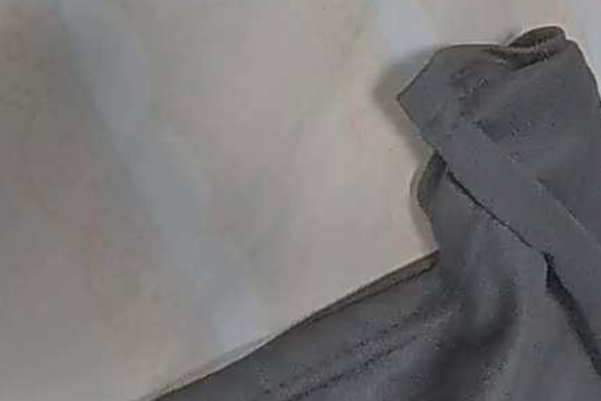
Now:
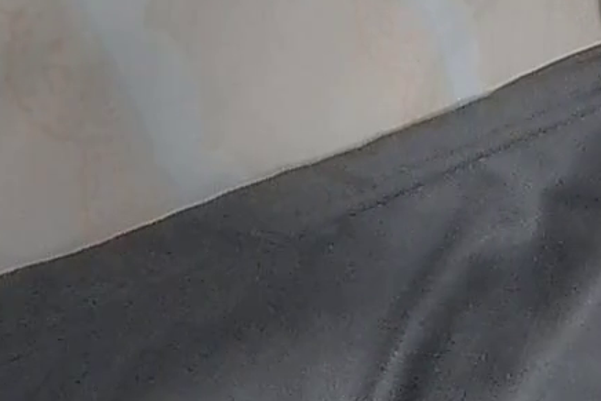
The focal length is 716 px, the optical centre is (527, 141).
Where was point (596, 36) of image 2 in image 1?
[412, 251]
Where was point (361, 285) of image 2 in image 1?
out of view
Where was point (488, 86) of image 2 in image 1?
[264, 334]
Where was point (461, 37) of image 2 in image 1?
[226, 287]
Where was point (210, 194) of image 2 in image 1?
out of view
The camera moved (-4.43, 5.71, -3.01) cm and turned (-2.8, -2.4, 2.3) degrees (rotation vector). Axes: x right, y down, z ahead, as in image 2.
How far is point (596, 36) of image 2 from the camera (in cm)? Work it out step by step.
Same point in image 1: (412, 251)
Lens distortion: small
Without the rotation = (412, 251) rotated by (2.8, 2.4, -2.3) degrees = (447, 219)
Parallax in y = 219 - 36 = 183 px
Pixels from centre = 219 - 141 = 78 px
Depth = (focal length · move down - pixels from centre · move ahead) / parallax = (716 · 5.71 - 78 · (-3.01)) / 183 = (4088.36 - (-234.78)) / 183 = 4323.14 / 183 = 23.6 cm
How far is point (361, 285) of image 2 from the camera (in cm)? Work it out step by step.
Same point in image 1: out of view, so can't triangulate
Estimated depth ≈ 17.1 cm
